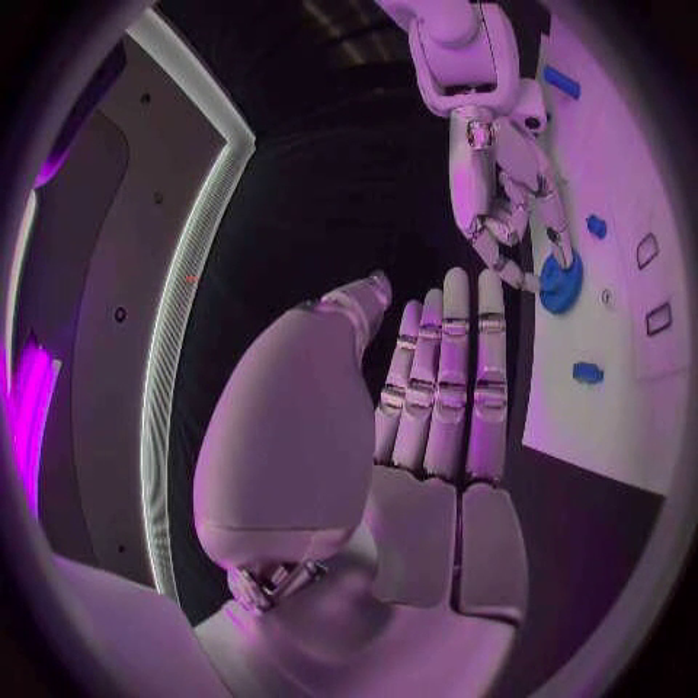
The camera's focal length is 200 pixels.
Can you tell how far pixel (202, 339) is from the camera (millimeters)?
1003 millimeters.
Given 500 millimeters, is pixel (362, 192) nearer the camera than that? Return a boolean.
False
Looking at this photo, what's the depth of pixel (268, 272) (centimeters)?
86 centimeters.
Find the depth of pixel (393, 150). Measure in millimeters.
719 millimeters.
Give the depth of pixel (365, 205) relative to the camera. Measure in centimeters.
71 centimeters.
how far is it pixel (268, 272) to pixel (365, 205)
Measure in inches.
20 inches.
